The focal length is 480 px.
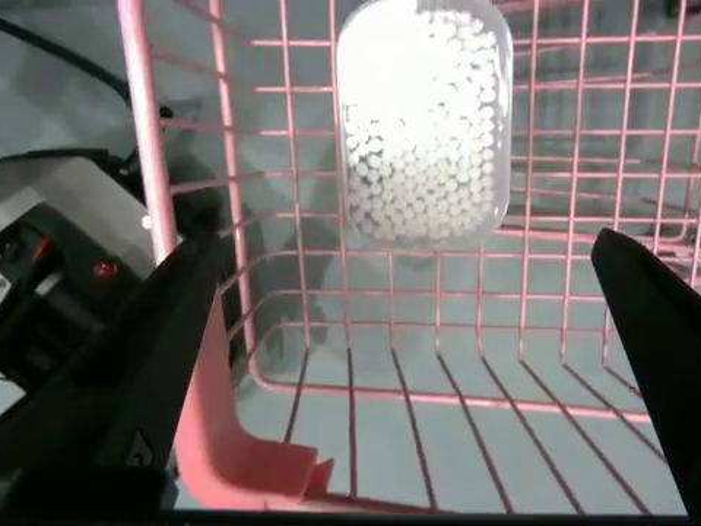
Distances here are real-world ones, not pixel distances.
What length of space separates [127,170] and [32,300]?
0.266 meters

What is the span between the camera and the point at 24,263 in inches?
30.39

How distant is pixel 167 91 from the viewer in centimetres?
84.1

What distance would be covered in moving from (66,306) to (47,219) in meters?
0.141

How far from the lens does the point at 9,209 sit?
70.0cm

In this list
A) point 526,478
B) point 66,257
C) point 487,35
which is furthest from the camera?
point 526,478

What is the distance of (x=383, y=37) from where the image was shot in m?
0.175

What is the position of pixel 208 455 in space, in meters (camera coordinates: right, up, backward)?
(-0.052, -0.069, -0.174)

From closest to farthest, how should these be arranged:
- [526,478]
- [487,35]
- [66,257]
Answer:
[487,35]
[66,257]
[526,478]

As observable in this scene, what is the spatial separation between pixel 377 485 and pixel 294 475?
2.903 feet

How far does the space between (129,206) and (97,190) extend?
1.98 inches

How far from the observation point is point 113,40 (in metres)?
0.826

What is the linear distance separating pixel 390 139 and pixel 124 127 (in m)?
0.809

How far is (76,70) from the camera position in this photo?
852 mm

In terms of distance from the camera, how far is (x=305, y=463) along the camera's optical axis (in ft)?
0.624

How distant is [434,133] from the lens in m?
0.180

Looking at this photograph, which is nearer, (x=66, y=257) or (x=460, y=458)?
(x=66, y=257)

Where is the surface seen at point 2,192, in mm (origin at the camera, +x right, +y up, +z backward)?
(-500, 102, -700)

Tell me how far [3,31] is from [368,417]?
0.918 metres

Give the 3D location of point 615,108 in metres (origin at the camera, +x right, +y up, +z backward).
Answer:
(0.423, 0.247, -0.753)

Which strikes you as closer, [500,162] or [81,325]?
[500,162]

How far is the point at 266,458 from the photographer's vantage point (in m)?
0.189
